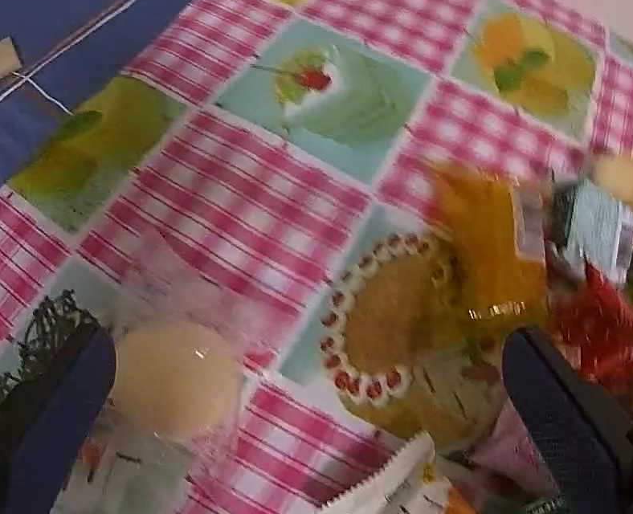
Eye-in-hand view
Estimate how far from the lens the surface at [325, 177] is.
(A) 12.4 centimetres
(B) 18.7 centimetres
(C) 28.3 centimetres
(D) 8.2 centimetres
C
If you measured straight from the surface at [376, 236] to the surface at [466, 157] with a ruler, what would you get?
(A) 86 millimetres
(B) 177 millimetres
A
